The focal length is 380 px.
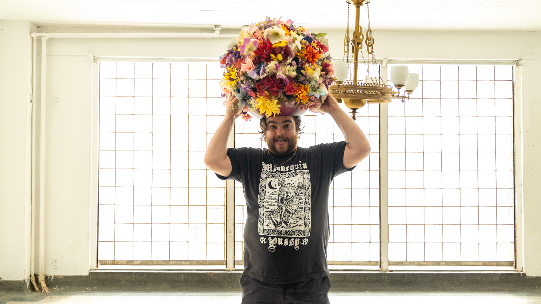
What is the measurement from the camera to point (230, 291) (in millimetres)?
4094

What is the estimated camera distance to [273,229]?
167 cm

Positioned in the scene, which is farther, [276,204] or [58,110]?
[58,110]

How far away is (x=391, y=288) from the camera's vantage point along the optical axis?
13.5 ft

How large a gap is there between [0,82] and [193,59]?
1.96 meters

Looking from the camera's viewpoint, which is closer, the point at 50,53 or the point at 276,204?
the point at 276,204

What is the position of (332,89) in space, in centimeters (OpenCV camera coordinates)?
(36, -36, 214)

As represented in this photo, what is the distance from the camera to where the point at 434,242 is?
4367 millimetres

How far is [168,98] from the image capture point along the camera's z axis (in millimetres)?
4328

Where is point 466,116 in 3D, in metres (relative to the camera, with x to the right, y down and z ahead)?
(2.27, -0.41, 4.36)

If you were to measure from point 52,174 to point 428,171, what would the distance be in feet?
13.8

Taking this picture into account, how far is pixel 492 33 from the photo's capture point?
415cm

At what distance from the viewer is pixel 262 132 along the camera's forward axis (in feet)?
6.10

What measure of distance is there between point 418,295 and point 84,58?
4386 millimetres

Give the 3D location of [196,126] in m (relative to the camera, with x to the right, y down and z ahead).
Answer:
(-0.84, -0.29, 4.32)

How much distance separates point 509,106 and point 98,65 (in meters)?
4.66

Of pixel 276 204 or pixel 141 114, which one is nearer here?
pixel 276 204

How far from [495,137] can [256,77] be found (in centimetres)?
383

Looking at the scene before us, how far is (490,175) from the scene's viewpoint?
4.34 m

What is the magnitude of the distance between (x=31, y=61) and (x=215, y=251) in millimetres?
2833

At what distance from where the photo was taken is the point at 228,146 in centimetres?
410
